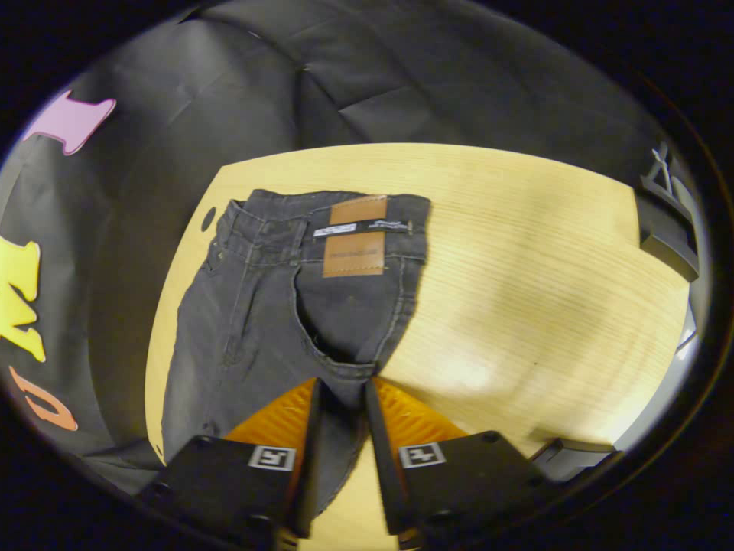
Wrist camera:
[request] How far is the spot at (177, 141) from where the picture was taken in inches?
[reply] 13 inches
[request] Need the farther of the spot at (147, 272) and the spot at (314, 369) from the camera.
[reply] the spot at (147, 272)
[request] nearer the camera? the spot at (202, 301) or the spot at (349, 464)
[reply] the spot at (349, 464)
